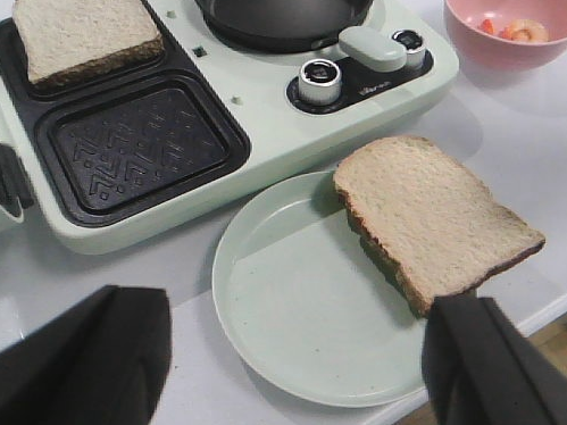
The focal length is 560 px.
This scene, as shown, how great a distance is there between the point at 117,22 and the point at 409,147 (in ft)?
0.870

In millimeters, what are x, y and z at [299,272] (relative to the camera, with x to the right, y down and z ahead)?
(12, 44, 408)

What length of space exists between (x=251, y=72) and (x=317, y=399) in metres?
0.259

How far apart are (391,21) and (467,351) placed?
0.456m

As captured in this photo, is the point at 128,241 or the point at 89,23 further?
the point at 89,23

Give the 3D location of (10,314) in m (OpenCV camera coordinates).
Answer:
(-0.189, 0.070, 0.397)

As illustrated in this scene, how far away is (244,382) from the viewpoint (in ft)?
1.197

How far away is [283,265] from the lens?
1.346 ft

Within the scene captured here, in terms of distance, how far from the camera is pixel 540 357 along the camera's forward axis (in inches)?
3.51

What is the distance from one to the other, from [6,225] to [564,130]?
17.92 inches

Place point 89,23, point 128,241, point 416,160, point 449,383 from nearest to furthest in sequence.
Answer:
point 449,383
point 128,241
point 416,160
point 89,23

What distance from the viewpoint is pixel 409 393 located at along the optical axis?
34.8 cm

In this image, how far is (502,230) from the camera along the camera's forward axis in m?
0.390

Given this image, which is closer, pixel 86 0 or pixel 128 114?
pixel 128 114

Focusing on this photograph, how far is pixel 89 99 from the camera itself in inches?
17.35

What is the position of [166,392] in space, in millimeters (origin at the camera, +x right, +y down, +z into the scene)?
(-74, 115, 361)

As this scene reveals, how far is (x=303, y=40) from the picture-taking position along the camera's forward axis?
1.497 ft

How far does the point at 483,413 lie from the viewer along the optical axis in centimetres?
7.9

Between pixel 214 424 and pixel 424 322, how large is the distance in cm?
15.6

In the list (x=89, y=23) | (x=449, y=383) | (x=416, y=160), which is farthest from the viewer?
(x=89, y=23)

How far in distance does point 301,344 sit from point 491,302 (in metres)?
0.279

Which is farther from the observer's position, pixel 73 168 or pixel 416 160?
pixel 416 160

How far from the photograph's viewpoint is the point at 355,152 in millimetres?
428
